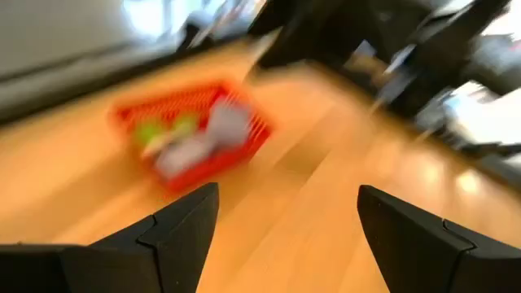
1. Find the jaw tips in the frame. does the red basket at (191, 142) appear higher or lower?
In the frame, the red basket at (191, 142) appears higher than the jaw tips.
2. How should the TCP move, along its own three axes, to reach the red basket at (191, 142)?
You'd move 8.8cm to the left, 3.5cm down and 17.3cm forward.
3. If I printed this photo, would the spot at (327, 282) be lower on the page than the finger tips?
Yes.
